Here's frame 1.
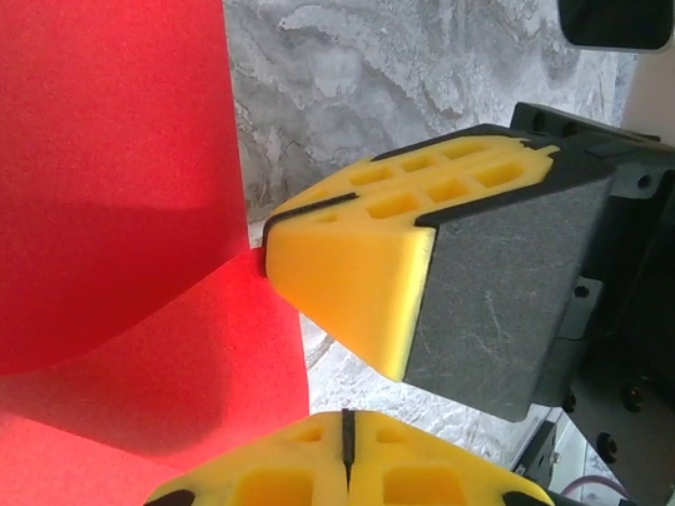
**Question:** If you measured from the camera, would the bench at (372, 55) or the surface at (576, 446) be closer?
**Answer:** The bench at (372, 55)

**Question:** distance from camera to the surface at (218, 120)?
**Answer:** 0.124 metres

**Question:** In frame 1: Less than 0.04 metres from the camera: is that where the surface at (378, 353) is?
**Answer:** No

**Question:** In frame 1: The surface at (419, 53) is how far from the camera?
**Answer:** 0.194 metres

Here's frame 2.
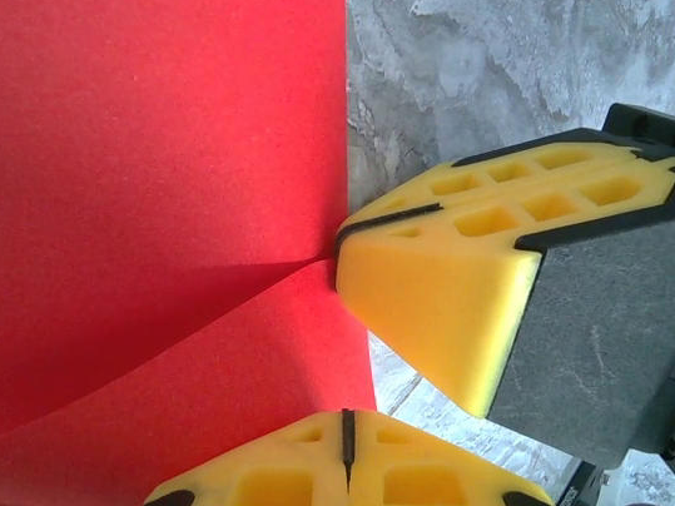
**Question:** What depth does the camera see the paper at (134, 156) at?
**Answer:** 0.072 metres

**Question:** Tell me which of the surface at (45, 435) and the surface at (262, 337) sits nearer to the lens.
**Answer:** The surface at (45, 435)

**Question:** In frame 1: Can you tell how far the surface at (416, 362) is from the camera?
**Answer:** 0.101 metres

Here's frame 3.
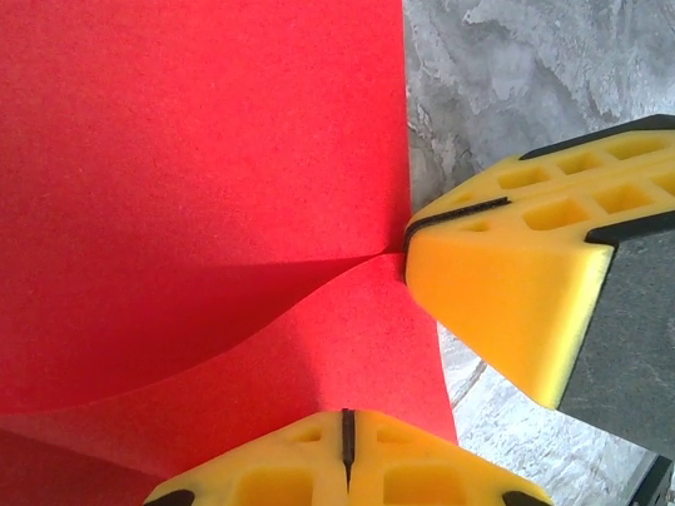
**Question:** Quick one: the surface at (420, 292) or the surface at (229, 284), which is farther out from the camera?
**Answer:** The surface at (420, 292)

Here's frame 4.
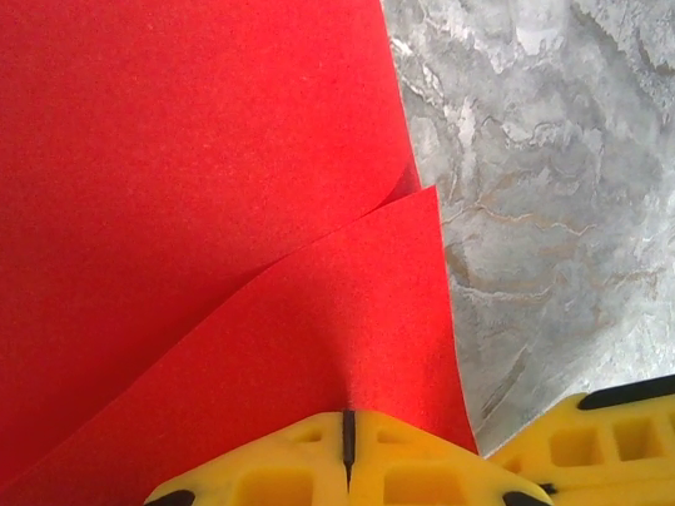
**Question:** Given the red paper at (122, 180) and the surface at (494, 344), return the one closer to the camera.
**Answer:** The red paper at (122, 180)

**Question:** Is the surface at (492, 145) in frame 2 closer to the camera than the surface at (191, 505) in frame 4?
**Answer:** No

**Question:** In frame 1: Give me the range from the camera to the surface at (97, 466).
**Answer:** 0.104 metres

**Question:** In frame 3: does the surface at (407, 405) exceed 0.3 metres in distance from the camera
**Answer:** No

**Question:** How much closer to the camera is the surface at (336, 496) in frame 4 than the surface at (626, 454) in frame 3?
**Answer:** 0.255 metres

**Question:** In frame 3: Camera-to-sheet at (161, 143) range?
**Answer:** 0.071 metres

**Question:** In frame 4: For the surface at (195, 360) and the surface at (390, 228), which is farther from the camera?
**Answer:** The surface at (390, 228)

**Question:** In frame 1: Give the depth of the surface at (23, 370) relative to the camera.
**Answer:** 0.095 metres

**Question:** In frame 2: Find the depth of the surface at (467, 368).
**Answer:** 0.087 metres

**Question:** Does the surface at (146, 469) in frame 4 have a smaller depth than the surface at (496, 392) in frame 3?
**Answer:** Yes

